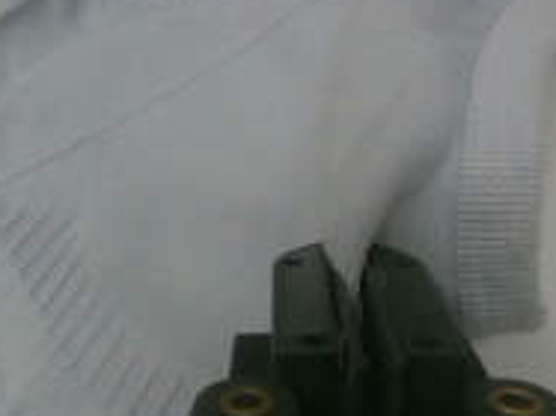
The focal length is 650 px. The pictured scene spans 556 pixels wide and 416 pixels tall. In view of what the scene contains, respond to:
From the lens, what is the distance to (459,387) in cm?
7.5

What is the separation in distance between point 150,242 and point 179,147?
0.027 metres

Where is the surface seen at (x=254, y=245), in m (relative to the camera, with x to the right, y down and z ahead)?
(-0.005, 0.009, 0.148)

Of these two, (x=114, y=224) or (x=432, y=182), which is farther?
(x=114, y=224)

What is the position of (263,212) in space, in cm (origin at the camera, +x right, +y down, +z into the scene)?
(-0.3, 0.1, 15.3)

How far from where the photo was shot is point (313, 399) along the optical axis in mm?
77

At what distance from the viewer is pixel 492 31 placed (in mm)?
156

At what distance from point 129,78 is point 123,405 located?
0.096 metres

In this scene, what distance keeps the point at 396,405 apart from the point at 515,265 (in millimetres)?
56

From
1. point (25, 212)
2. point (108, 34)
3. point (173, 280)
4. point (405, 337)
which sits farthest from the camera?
point (108, 34)

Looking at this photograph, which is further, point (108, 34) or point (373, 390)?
point (108, 34)

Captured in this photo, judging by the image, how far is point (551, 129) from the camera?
0.646ft

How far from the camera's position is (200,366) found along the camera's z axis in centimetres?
13.1

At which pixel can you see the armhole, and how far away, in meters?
(500, 206), 0.117 meters

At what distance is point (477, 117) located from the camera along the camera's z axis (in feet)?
0.415

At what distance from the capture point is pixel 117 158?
0.568 feet

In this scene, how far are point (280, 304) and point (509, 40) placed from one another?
93 mm

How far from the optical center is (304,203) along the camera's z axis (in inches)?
5.85
